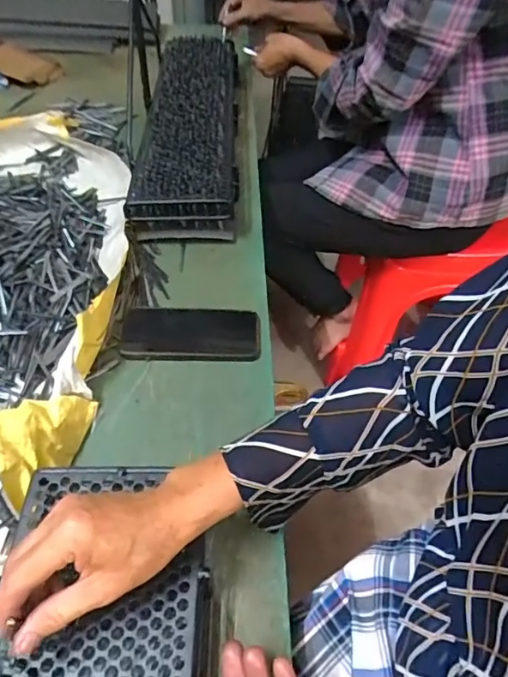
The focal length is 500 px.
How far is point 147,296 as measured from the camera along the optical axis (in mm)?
656

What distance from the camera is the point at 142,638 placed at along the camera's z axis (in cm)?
34.4

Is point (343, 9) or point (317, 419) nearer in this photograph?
point (317, 419)

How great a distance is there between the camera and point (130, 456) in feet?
1.651

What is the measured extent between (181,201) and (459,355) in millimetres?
474

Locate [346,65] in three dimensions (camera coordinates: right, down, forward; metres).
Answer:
(0.157, -0.465, 0.844)

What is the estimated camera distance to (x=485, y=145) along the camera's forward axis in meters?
0.787

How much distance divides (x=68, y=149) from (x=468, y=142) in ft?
2.214

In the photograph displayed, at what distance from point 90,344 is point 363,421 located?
12.87 inches

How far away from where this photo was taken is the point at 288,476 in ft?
1.196

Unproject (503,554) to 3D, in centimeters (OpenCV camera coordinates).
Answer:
(14.1, 12.2, 28.0)

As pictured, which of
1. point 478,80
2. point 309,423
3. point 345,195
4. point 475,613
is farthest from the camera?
point 345,195

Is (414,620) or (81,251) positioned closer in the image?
(414,620)

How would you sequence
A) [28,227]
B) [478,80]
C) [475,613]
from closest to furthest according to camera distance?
[475,613]
[28,227]
[478,80]

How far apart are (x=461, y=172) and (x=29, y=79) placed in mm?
944

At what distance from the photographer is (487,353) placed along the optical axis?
310mm

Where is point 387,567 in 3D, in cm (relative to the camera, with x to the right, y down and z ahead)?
(12.1, 20.9, 45.1)

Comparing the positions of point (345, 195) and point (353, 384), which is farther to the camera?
point (345, 195)

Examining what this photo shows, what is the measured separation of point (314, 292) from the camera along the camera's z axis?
120.3 centimetres

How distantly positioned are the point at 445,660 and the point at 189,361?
37.4 centimetres

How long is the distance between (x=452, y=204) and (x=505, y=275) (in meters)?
0.563

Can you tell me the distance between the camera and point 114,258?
2.230 feet

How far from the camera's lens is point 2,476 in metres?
0.416
